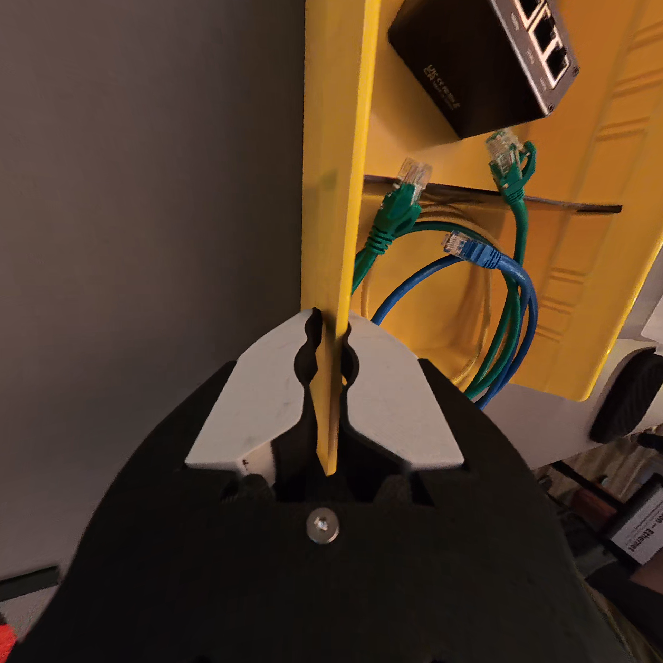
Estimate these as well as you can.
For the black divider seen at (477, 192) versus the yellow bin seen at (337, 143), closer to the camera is the yellow bin.
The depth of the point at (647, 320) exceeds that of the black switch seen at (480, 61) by 0.291m.
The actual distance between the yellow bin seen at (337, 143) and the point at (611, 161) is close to 0.202m.
